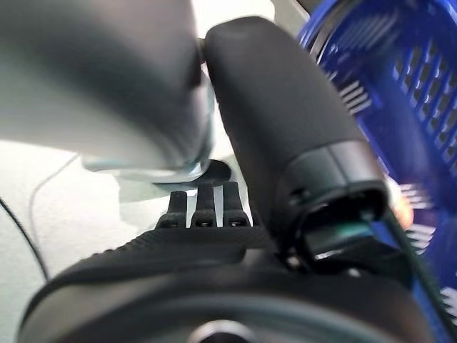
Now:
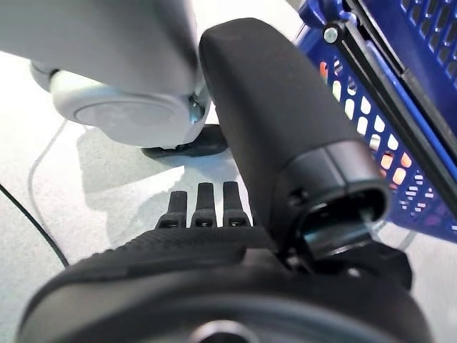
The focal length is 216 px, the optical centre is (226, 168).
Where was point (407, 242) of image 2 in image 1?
hidden
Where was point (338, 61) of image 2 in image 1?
hidden
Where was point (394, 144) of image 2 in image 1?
hidden
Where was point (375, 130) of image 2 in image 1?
hidden
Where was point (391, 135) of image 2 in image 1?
hidden
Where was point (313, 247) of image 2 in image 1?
on the gripper
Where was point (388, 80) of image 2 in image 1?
hidden
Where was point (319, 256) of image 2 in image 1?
on the gripper
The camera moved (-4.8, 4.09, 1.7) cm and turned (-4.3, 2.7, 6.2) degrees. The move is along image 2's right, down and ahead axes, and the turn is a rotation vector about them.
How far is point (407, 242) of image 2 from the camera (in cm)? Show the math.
Same point in image 1: hidden, so can't triangulate
Depth ≈ 58.1 cm
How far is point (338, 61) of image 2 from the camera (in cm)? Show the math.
Same point in image 1: hidden, so can't triangulate
Depth ≈ 22.2 cm
